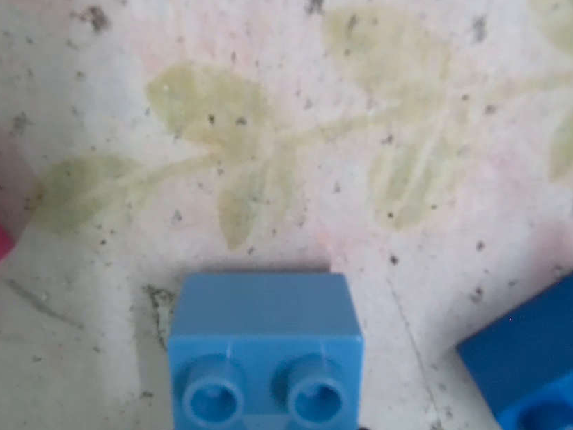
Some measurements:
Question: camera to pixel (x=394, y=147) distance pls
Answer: 8.8 cm.

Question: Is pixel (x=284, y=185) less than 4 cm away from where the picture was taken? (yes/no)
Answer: No.

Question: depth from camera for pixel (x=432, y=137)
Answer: 8.8 cm.

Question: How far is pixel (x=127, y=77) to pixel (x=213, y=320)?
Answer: 4.3 cm.

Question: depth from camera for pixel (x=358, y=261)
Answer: 9.7 cm.

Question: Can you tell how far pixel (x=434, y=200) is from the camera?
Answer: 9.2 cm.

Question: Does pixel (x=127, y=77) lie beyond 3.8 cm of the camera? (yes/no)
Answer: Yes.

